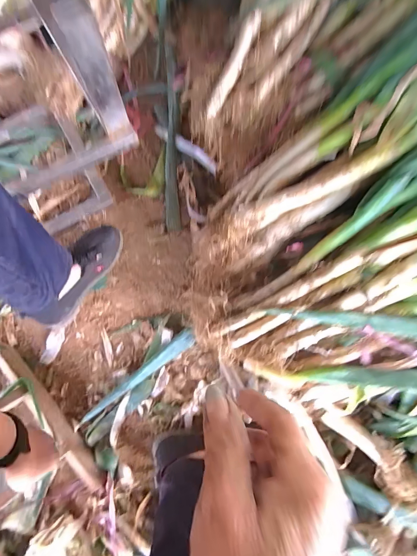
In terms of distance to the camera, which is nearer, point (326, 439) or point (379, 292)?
point (379, 292)

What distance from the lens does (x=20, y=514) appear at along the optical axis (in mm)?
540

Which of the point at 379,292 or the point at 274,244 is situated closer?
the point at 379,292

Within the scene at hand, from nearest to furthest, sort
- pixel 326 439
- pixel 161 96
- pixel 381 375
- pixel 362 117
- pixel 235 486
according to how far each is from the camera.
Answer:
1. pixel 235 486
2. pixel 362 117
3. pixel 381 375
4. pixel 326 439
5. pixel 161 96

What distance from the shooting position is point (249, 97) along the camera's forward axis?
503mm

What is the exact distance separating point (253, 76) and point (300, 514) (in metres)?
0.563

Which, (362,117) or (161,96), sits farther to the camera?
(161,96)

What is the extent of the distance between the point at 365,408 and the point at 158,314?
1.437 ft

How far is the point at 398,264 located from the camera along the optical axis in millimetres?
454

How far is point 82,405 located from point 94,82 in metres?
0.550

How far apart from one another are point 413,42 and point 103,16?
551 mm

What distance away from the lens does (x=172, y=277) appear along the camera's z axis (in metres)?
0.643

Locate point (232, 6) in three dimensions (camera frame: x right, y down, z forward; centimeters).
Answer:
(4.5, -51.2, 57.4)

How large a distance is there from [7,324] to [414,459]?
80.1cm

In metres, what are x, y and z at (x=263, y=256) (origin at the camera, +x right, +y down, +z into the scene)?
(0.099, -0.039, 0.549)

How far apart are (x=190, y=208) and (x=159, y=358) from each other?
31.4 cm

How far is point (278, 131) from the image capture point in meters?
0.544

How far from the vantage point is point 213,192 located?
2.223ft

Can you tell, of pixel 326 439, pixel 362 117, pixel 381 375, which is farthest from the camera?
pixel 326 439

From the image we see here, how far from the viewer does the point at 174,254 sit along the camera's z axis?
0.640 metres

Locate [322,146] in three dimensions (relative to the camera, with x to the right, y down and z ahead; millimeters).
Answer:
(180, -207, 481)

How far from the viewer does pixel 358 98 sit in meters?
0.458

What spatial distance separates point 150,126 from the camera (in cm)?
69.6
